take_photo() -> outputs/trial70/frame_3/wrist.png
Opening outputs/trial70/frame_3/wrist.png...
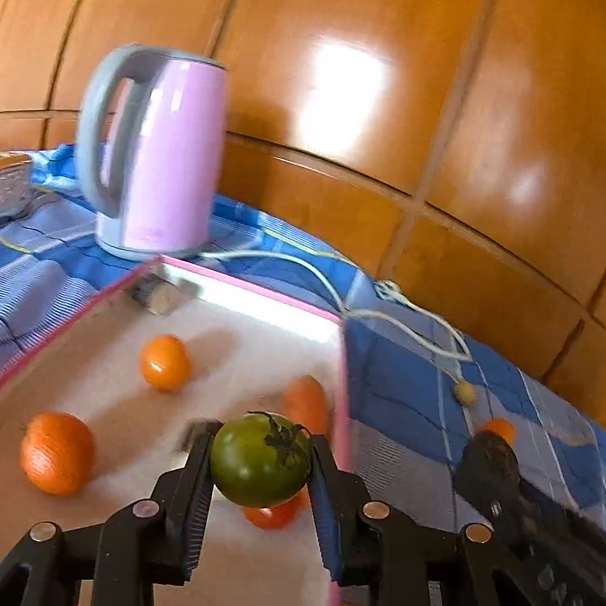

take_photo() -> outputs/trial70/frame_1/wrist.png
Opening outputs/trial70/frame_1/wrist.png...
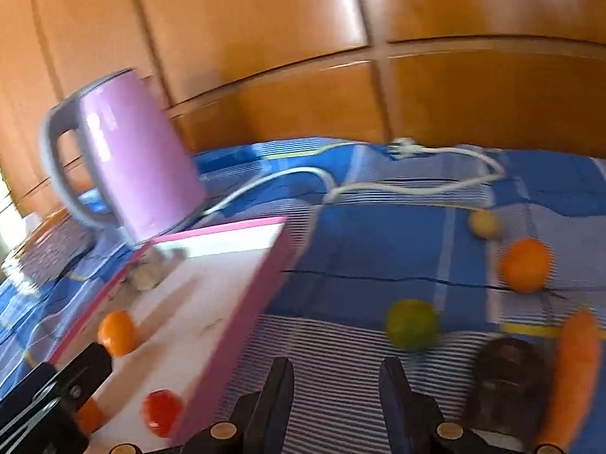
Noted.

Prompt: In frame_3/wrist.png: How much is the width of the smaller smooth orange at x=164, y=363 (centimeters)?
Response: My estimate is 3 cm.

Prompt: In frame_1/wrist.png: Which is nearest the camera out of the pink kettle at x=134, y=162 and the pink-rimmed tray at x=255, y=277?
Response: The pink-rimmed tray is nearer.

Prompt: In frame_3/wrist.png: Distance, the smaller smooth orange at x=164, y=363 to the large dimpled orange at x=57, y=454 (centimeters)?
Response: Looks like 9 cm.

